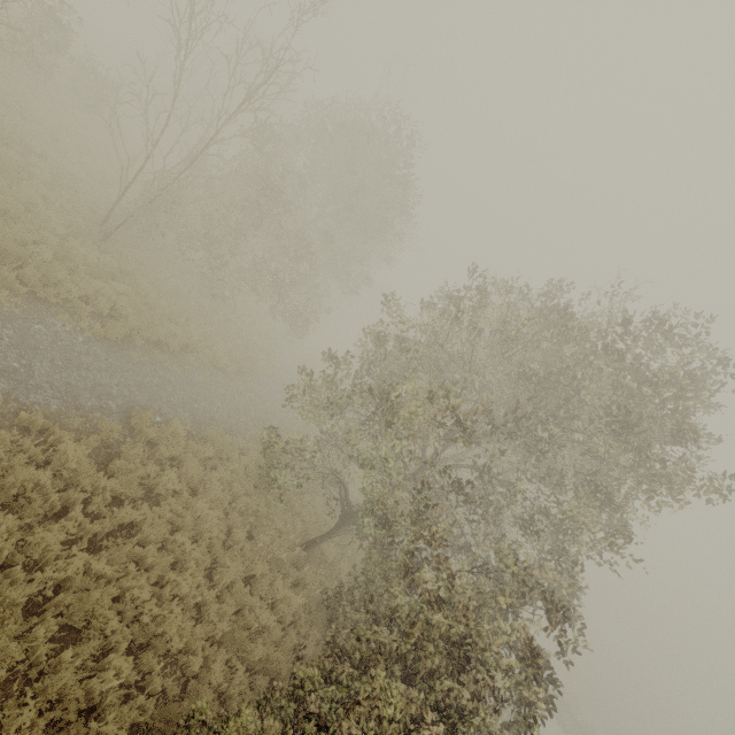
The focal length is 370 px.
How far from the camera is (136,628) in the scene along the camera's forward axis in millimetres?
6250

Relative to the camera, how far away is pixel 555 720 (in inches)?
1268

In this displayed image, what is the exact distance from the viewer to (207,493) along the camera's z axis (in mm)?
9758

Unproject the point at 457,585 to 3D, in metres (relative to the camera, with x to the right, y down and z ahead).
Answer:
(1.74, 4.20, 7.09)

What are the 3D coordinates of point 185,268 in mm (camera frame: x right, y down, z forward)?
(-9635, -5258, 19453)

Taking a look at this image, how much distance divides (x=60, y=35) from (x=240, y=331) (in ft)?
49.9

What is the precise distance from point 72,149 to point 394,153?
14.9m

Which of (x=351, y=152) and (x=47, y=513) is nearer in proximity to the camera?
(x=47, y=513)

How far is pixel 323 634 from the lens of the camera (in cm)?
1090

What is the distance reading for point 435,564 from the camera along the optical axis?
24.6 feet

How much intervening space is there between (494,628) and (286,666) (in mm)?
4818

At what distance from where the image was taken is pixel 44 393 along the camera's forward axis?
7961mm

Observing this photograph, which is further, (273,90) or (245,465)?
(273,90)

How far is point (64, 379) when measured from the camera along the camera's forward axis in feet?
28.4

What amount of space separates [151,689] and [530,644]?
249 inches

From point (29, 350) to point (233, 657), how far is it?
8.12m

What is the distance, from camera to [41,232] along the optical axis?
1066 cm

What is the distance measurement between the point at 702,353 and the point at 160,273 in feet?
60.9

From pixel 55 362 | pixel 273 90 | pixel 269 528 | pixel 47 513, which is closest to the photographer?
pixel 47 513

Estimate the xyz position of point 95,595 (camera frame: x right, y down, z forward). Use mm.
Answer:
(-4212, 3535, 5699)

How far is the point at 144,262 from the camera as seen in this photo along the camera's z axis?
51.1 feet

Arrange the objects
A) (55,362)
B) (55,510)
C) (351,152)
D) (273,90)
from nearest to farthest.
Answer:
(55,510) < (55,362) < (351,152) < (273,90)

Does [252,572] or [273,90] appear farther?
[273,90]
